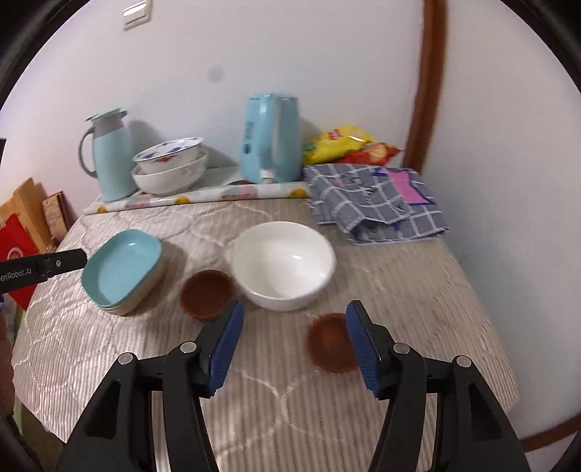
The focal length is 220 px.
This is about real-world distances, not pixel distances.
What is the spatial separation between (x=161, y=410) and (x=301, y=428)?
6.02 inches

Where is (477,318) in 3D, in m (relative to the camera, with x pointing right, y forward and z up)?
(0.300, 0.263, -0.116)

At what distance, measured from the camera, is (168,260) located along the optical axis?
12.57 inches

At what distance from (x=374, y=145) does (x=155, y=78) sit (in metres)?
0.60

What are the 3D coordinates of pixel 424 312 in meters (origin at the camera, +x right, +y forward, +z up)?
(0.187, 0.275, -0.094)

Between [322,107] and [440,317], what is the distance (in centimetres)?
55.2

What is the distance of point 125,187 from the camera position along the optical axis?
0.44 metres

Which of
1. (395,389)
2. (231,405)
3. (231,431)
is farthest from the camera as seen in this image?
(231,405)

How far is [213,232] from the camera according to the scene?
374 millimetres

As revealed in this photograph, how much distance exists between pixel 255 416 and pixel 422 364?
19.3 centimetres

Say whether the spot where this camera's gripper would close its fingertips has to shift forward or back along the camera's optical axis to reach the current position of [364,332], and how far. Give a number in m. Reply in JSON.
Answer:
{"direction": "back", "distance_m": 0.043}

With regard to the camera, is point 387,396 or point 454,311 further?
point 454,311

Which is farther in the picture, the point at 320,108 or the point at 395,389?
the point at 320,108

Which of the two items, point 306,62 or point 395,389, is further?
point 306,62

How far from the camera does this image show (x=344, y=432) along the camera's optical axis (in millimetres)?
166

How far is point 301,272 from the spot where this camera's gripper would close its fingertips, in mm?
165

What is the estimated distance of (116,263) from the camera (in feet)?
0.94

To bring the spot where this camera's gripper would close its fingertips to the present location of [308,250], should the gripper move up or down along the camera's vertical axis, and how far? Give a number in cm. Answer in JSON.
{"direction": "up", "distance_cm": 3.2}

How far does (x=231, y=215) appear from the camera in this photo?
1.350 feet

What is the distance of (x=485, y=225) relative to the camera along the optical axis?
368mm

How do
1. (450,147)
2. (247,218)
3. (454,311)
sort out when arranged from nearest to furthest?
(454,311) → (247,218) → (450,147)

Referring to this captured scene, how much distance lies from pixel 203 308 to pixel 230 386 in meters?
0.10

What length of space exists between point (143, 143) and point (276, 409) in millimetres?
696

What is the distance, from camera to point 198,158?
462 mm

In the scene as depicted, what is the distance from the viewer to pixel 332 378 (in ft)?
0.70

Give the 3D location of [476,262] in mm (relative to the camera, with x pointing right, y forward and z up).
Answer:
(432, 403, -36)

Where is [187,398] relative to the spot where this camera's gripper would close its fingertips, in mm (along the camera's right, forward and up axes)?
(-33, -80, -9)
